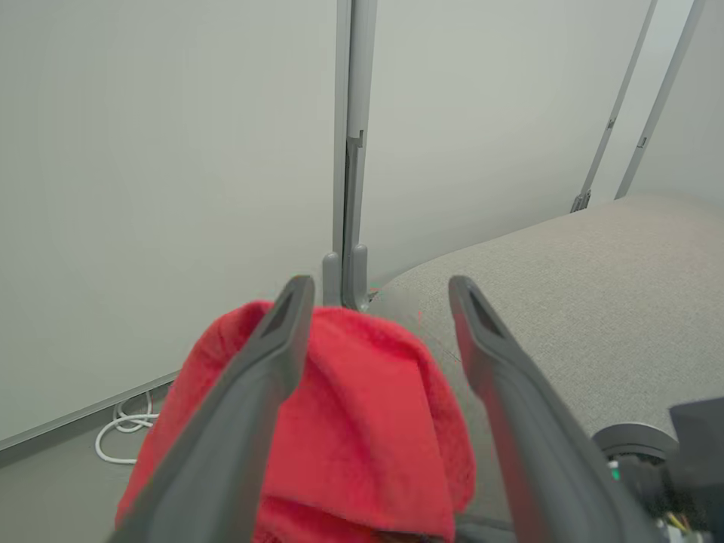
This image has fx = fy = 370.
In this image, is the point at [699, 235] over 38 cm away from the camera? (yes/no) yes
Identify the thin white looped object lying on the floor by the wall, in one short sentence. It looks like a white cable or cord.
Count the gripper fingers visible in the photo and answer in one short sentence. There are two gripper fingers visible.
Say which is nearer to the lens: the point at [100, 299] or the point at [608, 350]. point at [608, 350]
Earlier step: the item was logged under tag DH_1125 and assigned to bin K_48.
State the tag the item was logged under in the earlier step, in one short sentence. The item was logged under tag DH_1125.
How much farther away does the spot near [627, 301] sit than the point at [66, 23]? Measure in centimetres. Leave out the unit. 6.5
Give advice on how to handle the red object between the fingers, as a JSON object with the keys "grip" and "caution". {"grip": "pinch a raised fold of the soft fabric between both fingers", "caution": "keep loose edges from snagging on nearby parts"}
